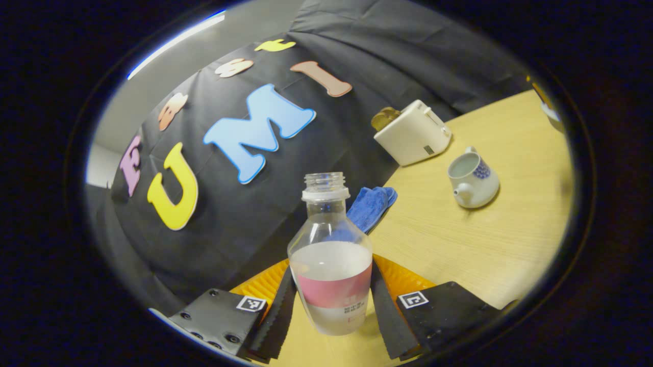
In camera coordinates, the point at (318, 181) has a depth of 11 cm.
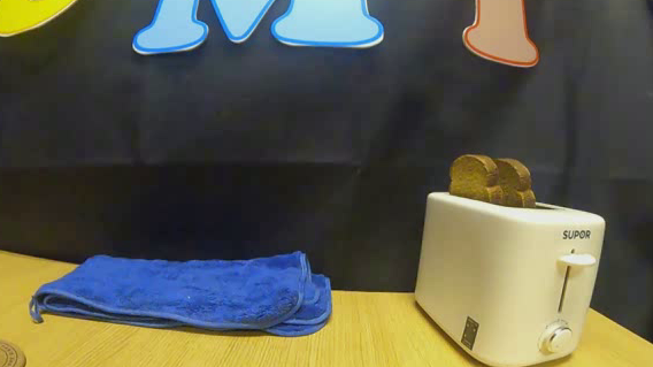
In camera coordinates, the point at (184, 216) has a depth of 49 cm.
